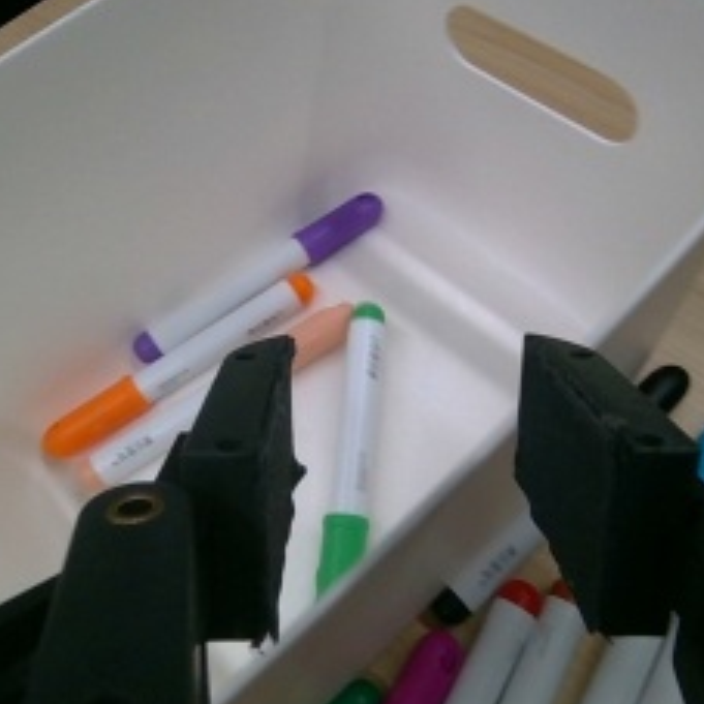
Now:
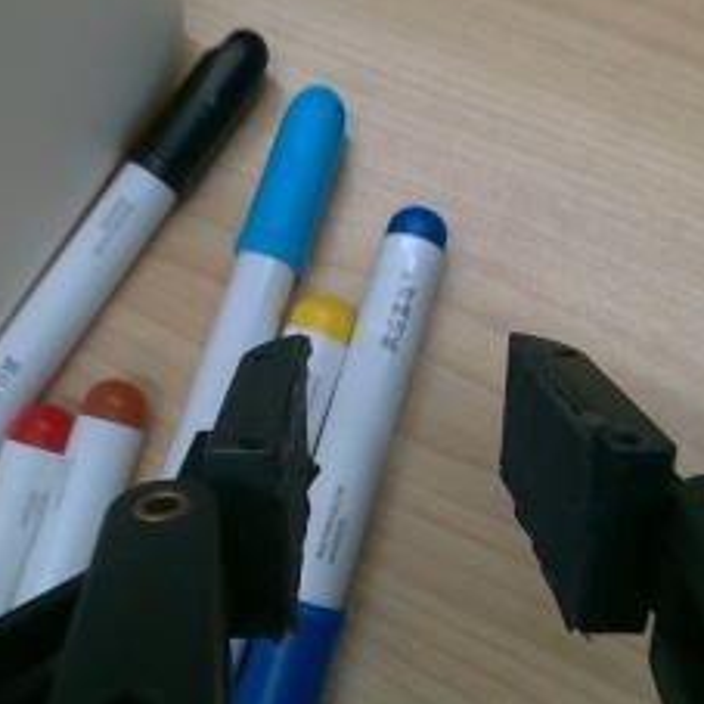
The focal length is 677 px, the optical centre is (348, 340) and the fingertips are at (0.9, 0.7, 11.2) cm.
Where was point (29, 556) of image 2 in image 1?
[510, 682]
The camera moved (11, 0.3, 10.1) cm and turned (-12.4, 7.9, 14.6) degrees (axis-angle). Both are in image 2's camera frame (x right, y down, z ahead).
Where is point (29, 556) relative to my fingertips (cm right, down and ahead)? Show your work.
In image 1: (510, 682)
Lens distortion: small
With the camera's turn undone = (510, 682) rotated by (12.4, -7.9, -14.6) degrees = (461, 474)
Disparity in x = 461 - 29 = 432 px
Pixels from centre = 461 - 348 = 113 px
Depth = (focal length * move right - pixels from centre * move ahead) / disparity = (677 * 11 - 113 * 10.1) / 432 = (7447 - 1141.3) / 432 = 6305.7 / 432 = 14.6 cm
Right of the camera = (x - centre x) * depth / focal length = (29 - 348) * 14.6 / 677 = -6.9 cm
Down from the camera = (y - centre y) * depth / focal length = (556 - 340) * 14.6 / 677 = 4.7 cm
Offset = (right, down, depth) - fingertips = (-6.9, 4.7, 14.6) - (0.9, 0.7, 11.2) = (-7.8, 4.0, 3.4) cm
Would the fingertips close on that exact spot? no
